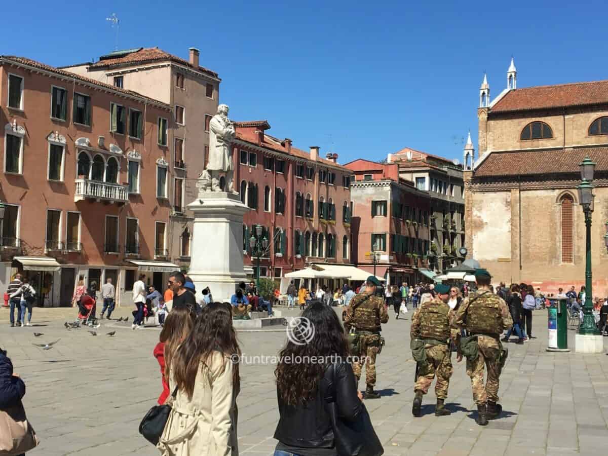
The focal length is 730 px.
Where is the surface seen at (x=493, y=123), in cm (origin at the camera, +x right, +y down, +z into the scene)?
(1506, -830, 5822)

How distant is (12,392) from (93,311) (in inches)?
799

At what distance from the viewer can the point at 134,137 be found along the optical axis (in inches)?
1687

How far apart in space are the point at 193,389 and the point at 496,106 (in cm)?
5773

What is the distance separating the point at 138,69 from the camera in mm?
45875

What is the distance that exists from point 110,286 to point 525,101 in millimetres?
42360

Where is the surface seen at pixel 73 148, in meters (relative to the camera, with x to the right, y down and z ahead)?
(-12.12, -4.20, 38.62)

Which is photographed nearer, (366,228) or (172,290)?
(172,290)

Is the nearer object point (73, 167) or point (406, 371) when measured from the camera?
point (406, 371)

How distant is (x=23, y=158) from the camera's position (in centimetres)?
3588

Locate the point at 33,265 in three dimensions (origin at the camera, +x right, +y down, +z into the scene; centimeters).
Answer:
(-1293, 180, 3503)

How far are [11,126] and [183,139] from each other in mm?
13061

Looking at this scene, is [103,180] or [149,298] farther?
[103,180]

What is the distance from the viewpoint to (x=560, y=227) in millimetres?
52781

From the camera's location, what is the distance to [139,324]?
903 inches

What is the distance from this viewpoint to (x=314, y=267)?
49625 mm

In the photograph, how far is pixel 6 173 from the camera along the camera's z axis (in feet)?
114

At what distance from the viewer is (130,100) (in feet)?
140

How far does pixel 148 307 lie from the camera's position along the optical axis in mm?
25391

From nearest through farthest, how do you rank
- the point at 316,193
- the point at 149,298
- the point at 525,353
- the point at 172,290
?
the point at 172,290
the point at 525,353
the point at 149,298
the point at 316,193

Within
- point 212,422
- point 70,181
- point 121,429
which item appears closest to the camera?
point 212,422

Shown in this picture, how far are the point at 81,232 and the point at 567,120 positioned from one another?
36974 mm

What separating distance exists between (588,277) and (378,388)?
9344 millimetres
